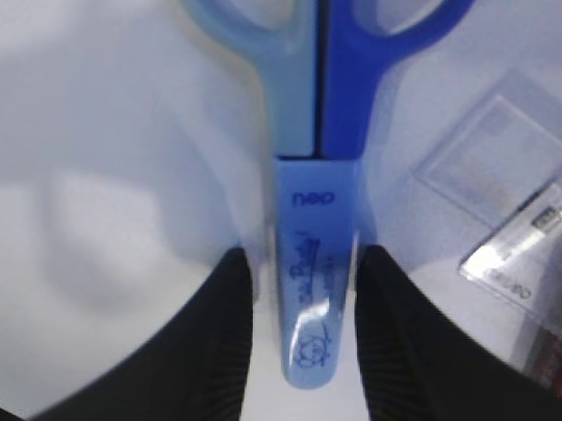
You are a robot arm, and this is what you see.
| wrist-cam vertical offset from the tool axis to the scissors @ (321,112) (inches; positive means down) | -1.6 |
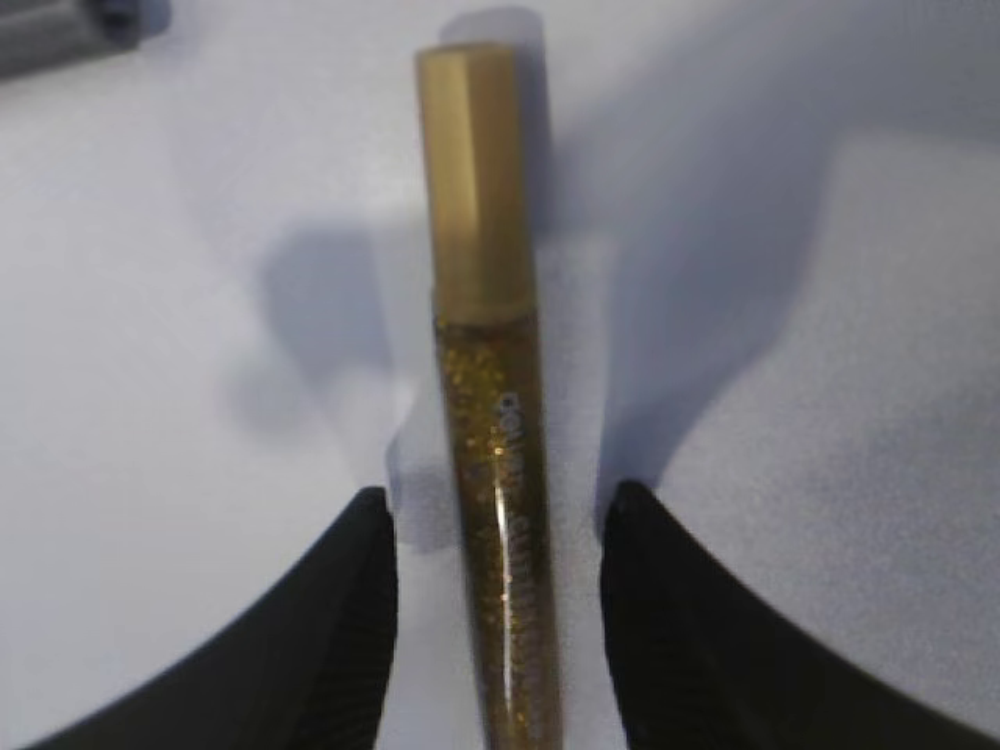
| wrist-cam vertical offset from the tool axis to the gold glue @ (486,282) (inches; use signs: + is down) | -1.6 |
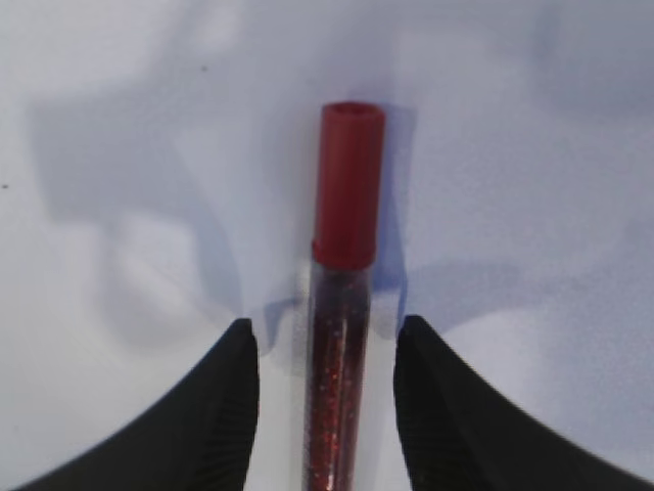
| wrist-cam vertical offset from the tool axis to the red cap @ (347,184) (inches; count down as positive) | -1.6 |
